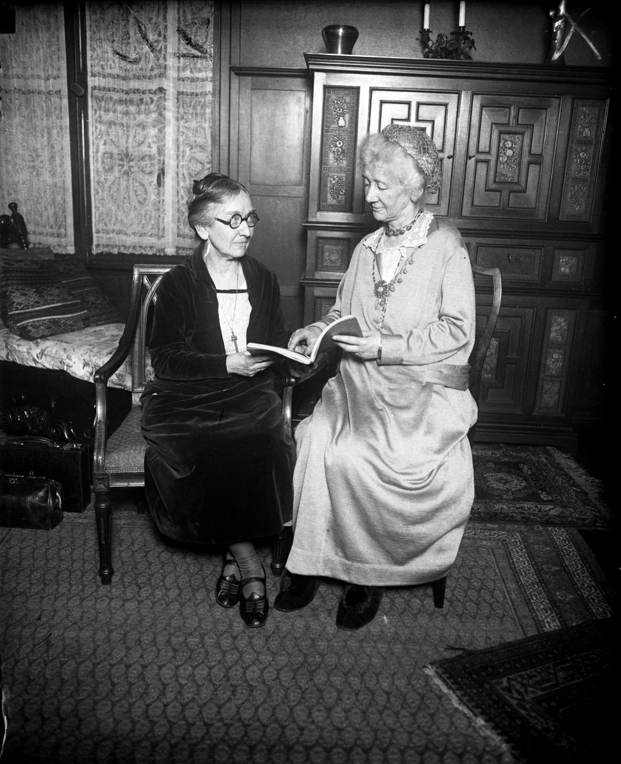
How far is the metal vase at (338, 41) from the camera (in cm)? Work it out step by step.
Edges: (321, 34), (358, 34)
Physical size ≈ 21.9 cm
Size in pixels = 358 − 321 = 37 px
Focal length ≈ 660 px
Depth = focal length × physical size / size in pixels = 660 × 21.9 / 37 = 390.6 cm
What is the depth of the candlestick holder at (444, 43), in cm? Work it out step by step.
Edges: (419, 40), (474, 40)
Physical size ≈ 33.5 cm
Size in pixels = 474 − 419 = 55 px
Depth = focal length × physical size / size in pixels = 660 × 33.5 / 55 = 402.0 cm
